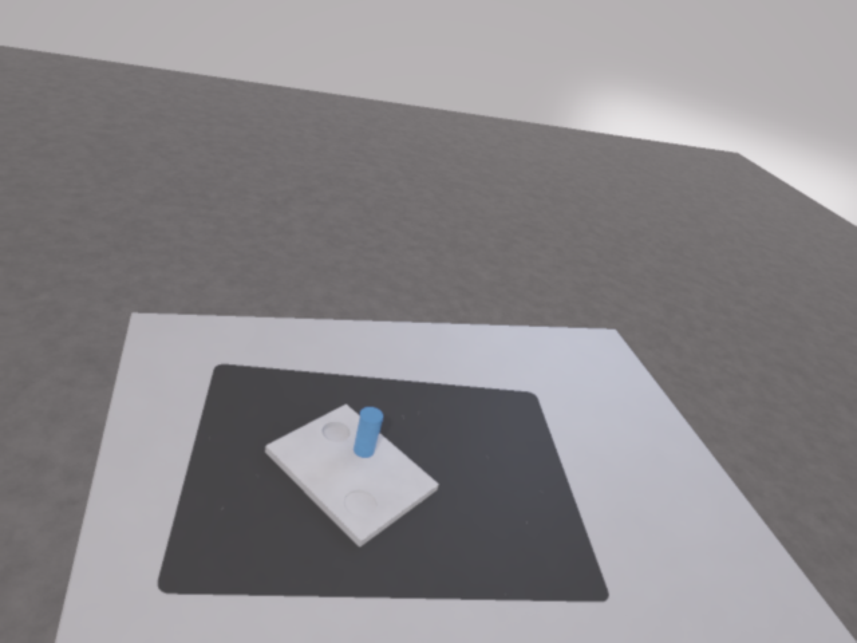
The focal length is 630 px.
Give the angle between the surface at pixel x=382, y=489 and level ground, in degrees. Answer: 0
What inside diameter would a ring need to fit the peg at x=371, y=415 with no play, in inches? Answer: 1
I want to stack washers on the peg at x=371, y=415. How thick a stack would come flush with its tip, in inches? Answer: 2
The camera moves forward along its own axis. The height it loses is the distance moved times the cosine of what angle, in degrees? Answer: 57
